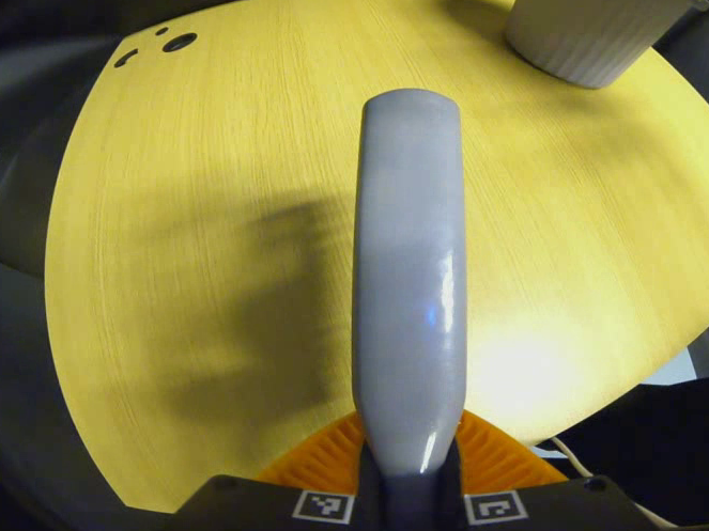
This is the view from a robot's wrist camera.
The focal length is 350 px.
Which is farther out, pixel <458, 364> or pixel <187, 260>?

pixel <187, 260>

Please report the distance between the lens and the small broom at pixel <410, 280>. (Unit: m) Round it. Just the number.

0.10

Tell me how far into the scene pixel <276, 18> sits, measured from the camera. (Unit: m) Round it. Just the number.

0.33

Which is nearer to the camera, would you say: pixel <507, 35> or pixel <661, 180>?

pixel <661, 180>

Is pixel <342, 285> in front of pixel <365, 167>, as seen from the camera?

No.

